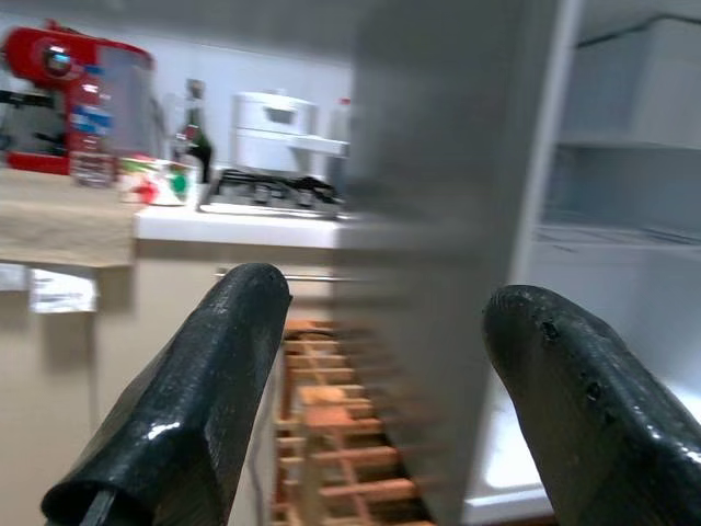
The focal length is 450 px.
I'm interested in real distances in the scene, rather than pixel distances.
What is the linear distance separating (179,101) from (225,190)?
401 millimetres

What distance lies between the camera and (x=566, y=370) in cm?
7.0

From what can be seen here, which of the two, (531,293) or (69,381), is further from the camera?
(69,381)

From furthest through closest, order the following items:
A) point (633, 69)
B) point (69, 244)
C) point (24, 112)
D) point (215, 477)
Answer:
point (24, 112), point (69, 244), point (633, 69), point (215, 477)

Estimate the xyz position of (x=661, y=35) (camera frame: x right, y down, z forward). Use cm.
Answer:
(29.8, -21.1, 42.2)

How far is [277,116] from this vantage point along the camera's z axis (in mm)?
927

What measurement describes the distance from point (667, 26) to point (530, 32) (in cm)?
25.7

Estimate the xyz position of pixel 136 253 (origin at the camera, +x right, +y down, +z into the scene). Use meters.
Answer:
(-0.312, -0.004, 0.643)

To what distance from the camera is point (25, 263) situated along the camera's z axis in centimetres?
58.9

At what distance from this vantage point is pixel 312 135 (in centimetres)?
97.6

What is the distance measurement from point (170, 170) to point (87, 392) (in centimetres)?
37.3

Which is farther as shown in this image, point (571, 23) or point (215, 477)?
point (571, 23)

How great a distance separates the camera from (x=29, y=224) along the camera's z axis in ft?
1.927

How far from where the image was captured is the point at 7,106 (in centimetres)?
90.7

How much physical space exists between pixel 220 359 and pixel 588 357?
0.182ft

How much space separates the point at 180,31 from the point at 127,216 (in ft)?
2.109

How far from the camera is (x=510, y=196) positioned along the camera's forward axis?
0.942ft

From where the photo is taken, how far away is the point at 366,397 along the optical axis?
555mm

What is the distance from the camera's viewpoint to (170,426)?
5.6 centimetres

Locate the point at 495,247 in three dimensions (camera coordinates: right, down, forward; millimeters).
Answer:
(99, -7, 301)

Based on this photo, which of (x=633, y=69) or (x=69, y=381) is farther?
(x=69, y=381)

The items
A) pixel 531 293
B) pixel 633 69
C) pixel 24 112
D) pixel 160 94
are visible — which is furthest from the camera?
pixel 160 94

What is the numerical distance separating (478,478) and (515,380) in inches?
11.86
